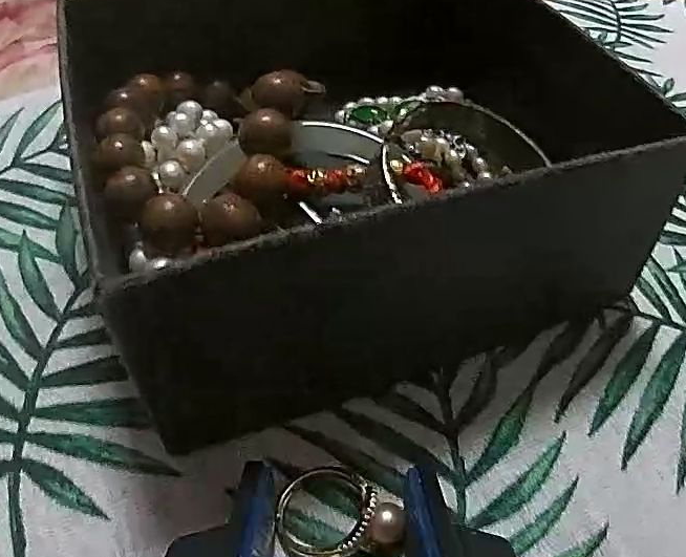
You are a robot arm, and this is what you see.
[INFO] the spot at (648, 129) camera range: 138 mm
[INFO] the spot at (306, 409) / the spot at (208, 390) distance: 28 mm
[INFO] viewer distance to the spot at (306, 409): 138 mm
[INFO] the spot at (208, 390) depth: 117 mm
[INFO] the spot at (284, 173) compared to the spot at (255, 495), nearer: The spot at (255, 495)
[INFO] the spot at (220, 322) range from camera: 104 mm
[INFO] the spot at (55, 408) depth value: 139 mm
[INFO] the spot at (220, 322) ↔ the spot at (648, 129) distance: 107 mm
